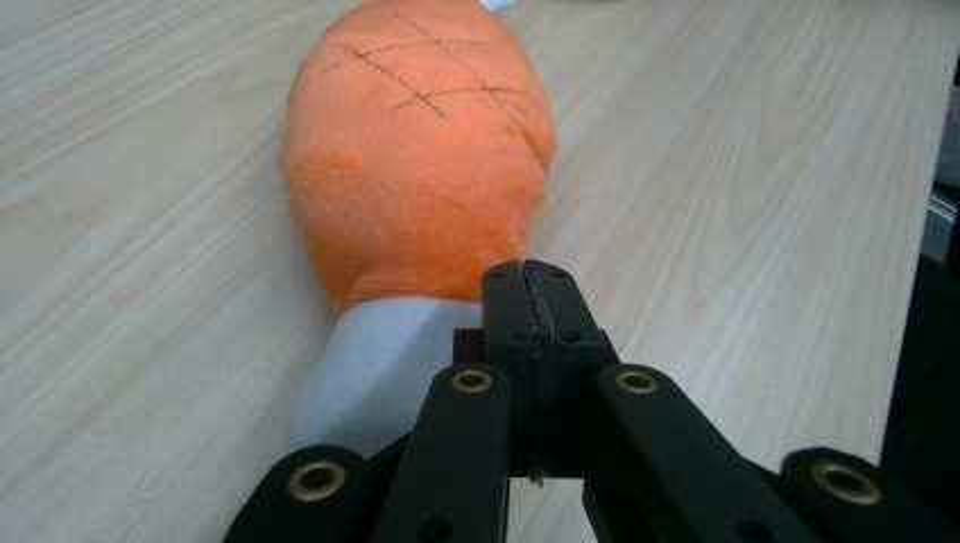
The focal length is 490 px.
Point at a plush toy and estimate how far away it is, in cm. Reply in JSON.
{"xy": [417, 148], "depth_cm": 11.7}
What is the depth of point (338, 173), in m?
0.117
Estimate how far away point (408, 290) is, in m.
0.112
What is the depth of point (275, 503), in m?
0.053
